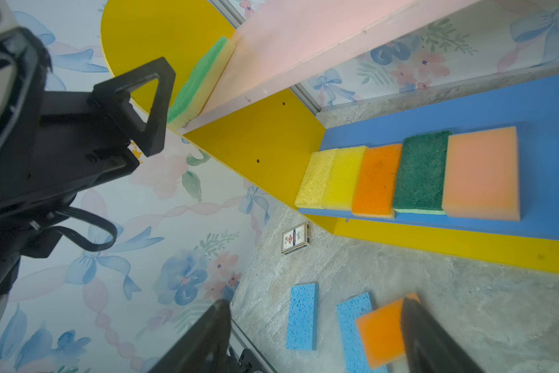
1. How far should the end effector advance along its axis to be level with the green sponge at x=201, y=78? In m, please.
About 0.254 m, forward only.
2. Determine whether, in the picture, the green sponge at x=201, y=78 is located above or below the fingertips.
The green sponge at x=201, y=78 appears above the fingertips in the picture.
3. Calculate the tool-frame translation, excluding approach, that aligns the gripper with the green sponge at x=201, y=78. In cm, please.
The gripper should go 13.5 cm to the left and 5.4 cm up.
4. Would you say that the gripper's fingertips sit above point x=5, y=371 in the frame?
Yes.
